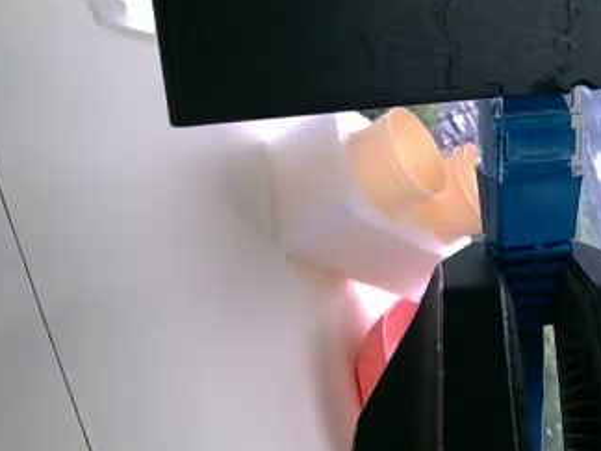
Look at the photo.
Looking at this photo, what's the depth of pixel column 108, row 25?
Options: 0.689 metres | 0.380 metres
0.380 metres
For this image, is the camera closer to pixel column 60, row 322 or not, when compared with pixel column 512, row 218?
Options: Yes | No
No
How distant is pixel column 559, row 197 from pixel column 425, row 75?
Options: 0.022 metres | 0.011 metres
0.022 metres
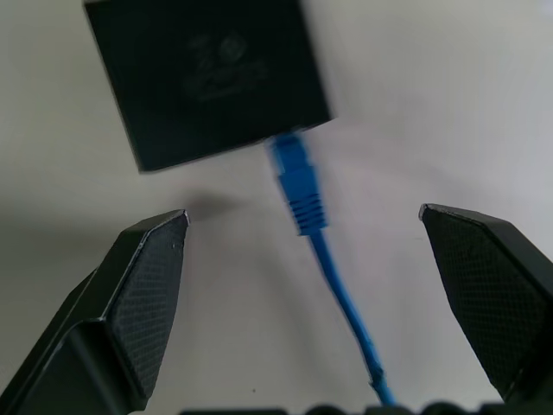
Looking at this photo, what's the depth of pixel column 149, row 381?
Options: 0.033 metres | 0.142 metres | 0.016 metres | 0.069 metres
0.069 metres
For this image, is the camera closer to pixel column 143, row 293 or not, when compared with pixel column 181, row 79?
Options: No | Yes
Yes
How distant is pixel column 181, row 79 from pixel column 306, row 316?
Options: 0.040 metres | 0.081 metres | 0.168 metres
0.081 metres
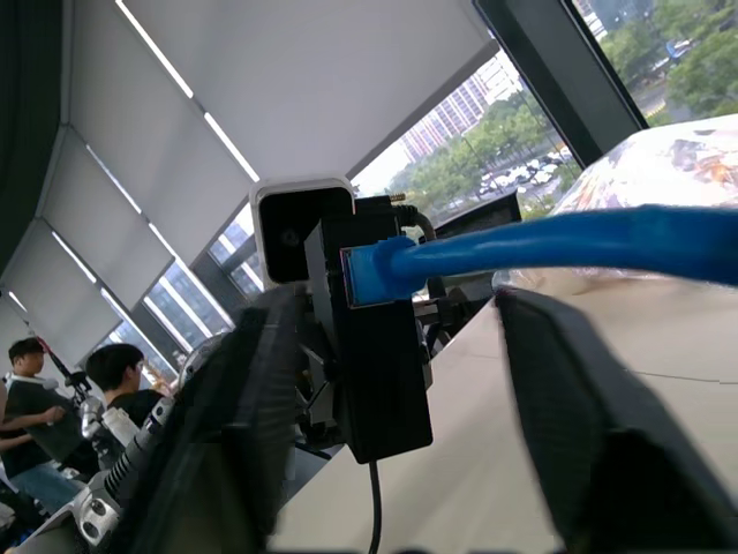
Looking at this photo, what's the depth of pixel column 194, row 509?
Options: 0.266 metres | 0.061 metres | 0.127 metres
0.061 metres
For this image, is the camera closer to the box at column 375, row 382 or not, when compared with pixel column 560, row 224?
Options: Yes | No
No
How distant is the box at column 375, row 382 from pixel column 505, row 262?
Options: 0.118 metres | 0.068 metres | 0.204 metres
0.068 metres
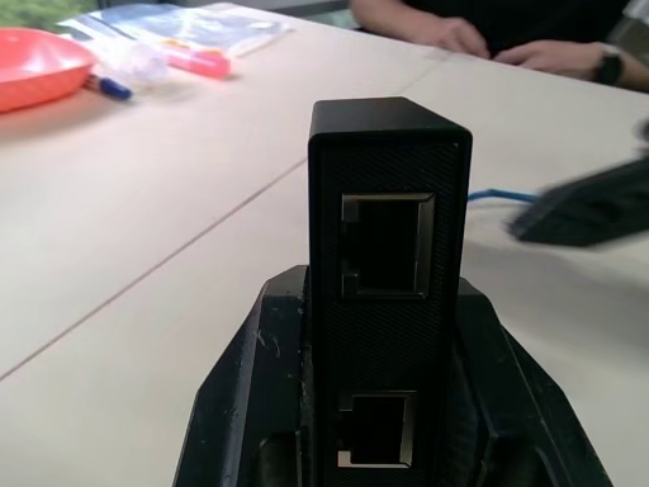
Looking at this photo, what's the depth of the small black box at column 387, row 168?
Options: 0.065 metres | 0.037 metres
0.065 metres
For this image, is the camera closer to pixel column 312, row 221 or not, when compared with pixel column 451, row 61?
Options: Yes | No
Yes
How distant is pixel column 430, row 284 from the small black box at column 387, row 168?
0.017 metres.
